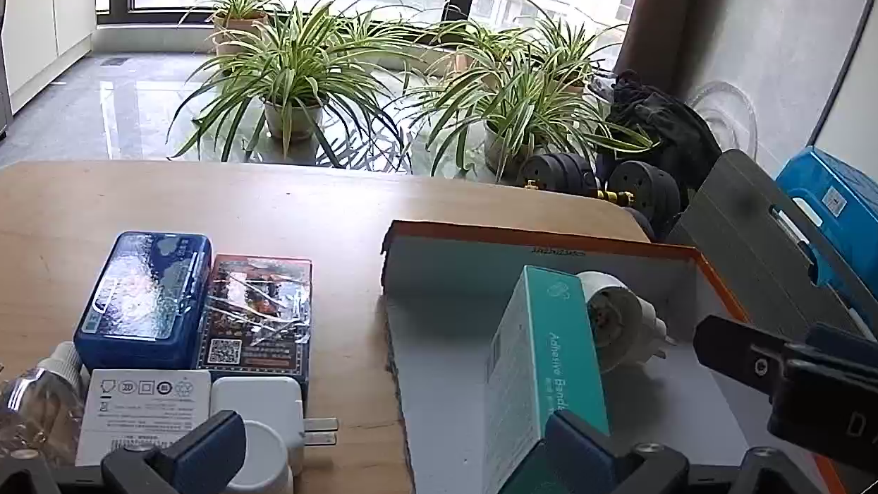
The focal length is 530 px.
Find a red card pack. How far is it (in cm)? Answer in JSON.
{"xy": [259, 320], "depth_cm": 26.2}
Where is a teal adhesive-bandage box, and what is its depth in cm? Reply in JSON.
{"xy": [544, 387], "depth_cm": 19.1}
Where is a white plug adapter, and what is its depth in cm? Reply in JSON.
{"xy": [618, 320], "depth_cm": 27.0}
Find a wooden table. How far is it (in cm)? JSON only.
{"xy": [153, 204], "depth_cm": 34.7}
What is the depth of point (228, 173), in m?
0.39
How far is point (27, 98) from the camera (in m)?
1.13
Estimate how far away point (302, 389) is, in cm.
23.9
